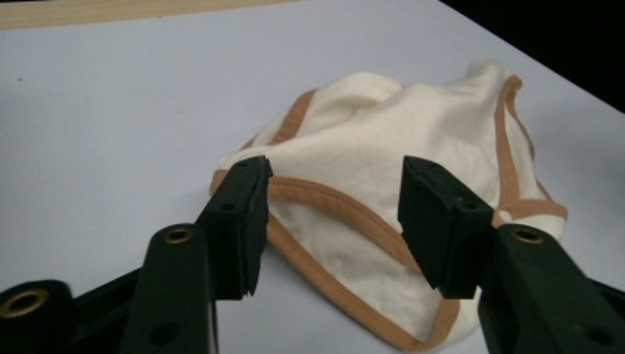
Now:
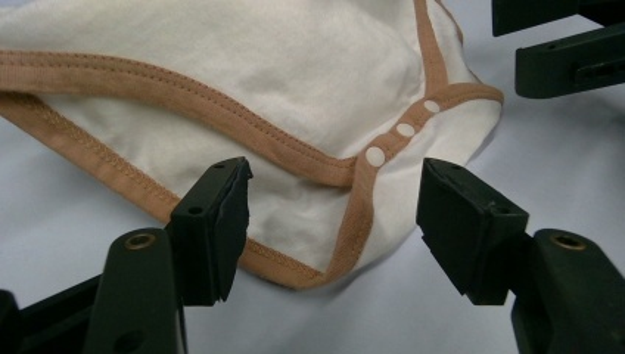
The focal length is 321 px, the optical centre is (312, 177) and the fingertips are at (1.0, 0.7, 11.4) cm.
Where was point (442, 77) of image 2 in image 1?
[515, 189]
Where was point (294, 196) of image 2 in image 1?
[400, 279]
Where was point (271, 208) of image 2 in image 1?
[385, 286]
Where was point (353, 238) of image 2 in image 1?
[446, 320]
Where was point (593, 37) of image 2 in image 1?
out of view
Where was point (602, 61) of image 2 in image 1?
out of view
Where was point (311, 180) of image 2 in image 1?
[413, 269]
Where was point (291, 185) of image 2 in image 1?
[400, 271]
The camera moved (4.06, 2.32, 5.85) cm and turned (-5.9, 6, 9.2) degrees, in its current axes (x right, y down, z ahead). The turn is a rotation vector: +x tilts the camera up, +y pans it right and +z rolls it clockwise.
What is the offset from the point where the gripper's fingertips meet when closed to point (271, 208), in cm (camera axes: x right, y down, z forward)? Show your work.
Match in image 1: (385, 286)
Lens distortion: small
With the camera's turn undone = (385, 286) rotated by (5.9, -6, -9.2) degrees = (362, 239)
Shift in x = 362 − 271 = 91 px
Pixels from centre = 362 − 312 = 50 px
Depth = (focal length × move right − pixels from centre × move ahead) / shift = (321 × 4.06 − 50 × 5.85) / 91 = (1303.26 − 292.5) / 91 = 1010.76 / 91 = 11.1 cm
Right of the camera = (x − centre x) × depth / focal length = (271 − 312) × 11.1 / 321 = -1.4 cm
Down from the camera = (y − centre y) × depth / focal length = (208 − 177) × 11.1 / 321 = 1.1 cm
From the fingertips = (right, down, depth) − fingertips = (-1.4, 1.1, 11.1) − (1.0, 0.7, 11.4) = (-2.4, 0.4, -0.3) cm
Between the fingers? maybe
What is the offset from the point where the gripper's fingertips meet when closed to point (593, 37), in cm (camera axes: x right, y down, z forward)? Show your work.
Match in image 1: out of view, so can't triangulate
Estimated depth ≈ 14.2 cm
Right of the camera ≈ 12.6 cm
Down from the camera ≈ -6.2 cm
From the fingertips = (right, down, depth) − fingertips = (12.6, -6.2, 14.2) − (1.0, 0.7, 11.4) = (11.6, -6.9, 2.8) cm
Between the fingers? no
